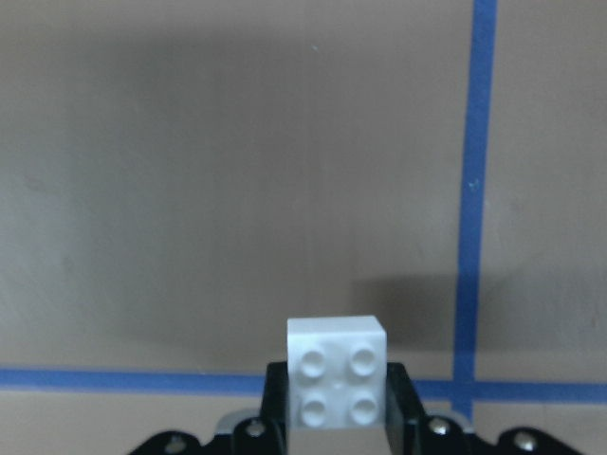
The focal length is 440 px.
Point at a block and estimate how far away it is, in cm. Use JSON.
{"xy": [336, 353], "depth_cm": 15.1}
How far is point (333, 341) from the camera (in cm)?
15.1
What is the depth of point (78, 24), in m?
0.194
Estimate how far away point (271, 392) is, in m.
0.135
